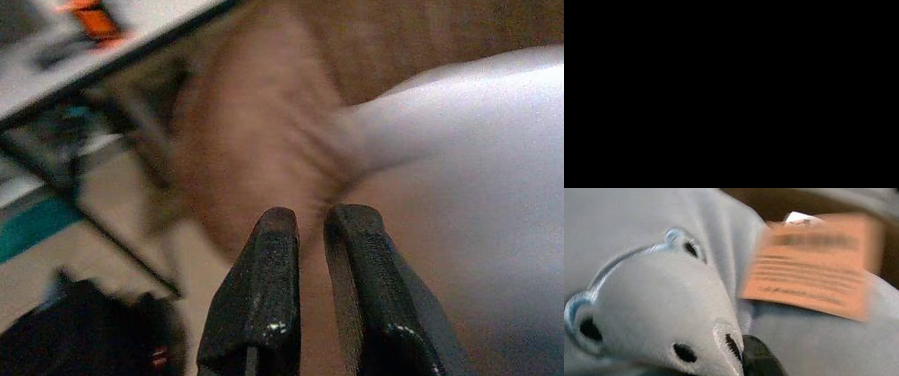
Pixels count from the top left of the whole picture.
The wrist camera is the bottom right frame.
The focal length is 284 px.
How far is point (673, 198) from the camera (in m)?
0.115
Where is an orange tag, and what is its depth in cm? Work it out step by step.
Pixel: (814, 268)
Endpoints: (758, 248), (867, 269)
Size in pixels = sqrt((867 - 758)**2 + (269 - 248)**2) = 111 px
Actual size ~ 4.7 cm
Distance = focal length * actual size / size in pixels = 284 * 4.7 / 111 = 12.0 cm
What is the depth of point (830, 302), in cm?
11.0
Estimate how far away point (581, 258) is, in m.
0.087
